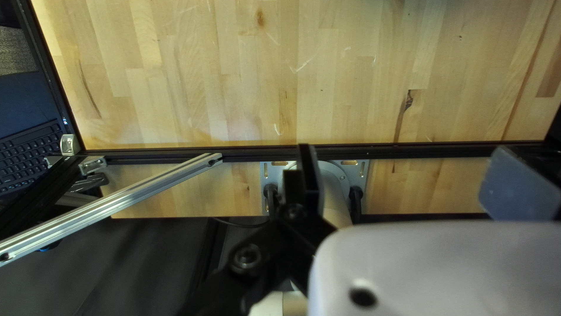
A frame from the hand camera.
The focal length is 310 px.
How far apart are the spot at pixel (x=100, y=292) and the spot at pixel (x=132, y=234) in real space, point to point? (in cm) Straight line: 13.1 cm.
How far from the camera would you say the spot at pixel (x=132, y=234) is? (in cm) Roughly 70.7 cm from the viewpoint.
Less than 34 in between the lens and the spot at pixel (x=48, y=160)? yes
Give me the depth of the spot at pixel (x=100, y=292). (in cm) Somewhere near 62.1 cm.
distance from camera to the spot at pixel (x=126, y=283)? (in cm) About 63.1 cm from the camera.
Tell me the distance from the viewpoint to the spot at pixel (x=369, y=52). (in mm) About 444 mm from the camera.
